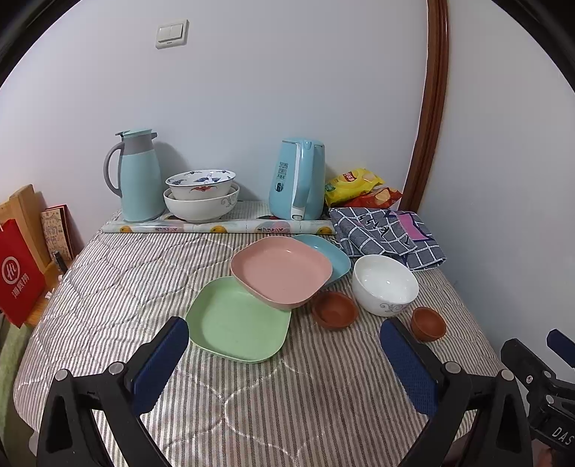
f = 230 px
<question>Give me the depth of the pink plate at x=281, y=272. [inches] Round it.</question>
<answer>About 15 in.</answer>
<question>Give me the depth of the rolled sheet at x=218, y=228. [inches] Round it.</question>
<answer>About 20 in.</answer>
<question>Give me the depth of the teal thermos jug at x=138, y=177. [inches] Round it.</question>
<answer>About 18 in.</answer>
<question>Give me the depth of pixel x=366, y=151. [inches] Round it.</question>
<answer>About 26 in.</answer>
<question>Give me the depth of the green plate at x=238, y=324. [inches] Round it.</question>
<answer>About 12 in.</answer>
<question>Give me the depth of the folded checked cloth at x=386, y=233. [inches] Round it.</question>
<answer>About 20 in.</answer>
